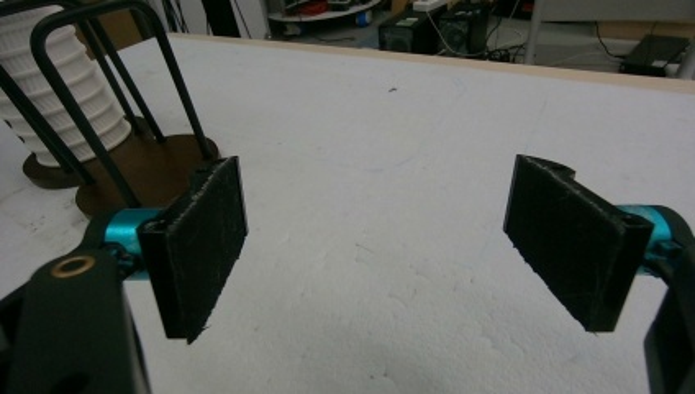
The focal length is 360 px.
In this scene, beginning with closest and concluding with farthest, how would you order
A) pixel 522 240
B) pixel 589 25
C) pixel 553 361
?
1. pixel 522 240
2. pixel 553 361
3. pixel 589 25

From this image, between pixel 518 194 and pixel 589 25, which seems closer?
pixel 518 194

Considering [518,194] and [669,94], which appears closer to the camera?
[518,194]

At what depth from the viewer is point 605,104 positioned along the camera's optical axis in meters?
0.293

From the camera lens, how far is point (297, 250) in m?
0.210

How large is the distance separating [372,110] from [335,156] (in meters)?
0.078

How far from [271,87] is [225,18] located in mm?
1162

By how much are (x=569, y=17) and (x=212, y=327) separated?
1.869 m

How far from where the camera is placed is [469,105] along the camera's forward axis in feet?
1.037

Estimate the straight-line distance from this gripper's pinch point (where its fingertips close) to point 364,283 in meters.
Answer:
0.084

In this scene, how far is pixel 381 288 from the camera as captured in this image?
0.183 metres

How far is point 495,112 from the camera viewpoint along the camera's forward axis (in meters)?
0.303

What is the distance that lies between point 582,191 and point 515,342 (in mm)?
98

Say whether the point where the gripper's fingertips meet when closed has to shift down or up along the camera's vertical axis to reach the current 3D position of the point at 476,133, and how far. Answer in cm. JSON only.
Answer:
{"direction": "up", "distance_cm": 5.6}

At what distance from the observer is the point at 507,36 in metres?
2.170

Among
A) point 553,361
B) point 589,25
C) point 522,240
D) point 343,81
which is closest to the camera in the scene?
point 522,240

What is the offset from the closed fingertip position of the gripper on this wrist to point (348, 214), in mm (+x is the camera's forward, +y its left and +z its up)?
(116, 8, -5)

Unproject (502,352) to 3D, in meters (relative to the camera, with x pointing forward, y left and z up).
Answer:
(0.152, -0.066, -0.067)

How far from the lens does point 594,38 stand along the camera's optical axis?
2.020 metres

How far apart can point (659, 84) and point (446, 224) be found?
10.20 inches

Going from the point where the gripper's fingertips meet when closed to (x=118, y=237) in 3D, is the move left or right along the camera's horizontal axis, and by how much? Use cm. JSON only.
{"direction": "left", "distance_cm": 5.9}

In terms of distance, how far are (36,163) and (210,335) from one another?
0.857ft

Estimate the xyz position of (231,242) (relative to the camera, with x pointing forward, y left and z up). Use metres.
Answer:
(0.099, 0.032, -0.013)

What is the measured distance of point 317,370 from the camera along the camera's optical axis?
0.510 ft

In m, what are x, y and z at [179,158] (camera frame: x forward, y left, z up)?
(0.286, 0.135, 0.030)

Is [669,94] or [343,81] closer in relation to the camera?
[669,94]

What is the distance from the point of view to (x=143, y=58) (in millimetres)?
558
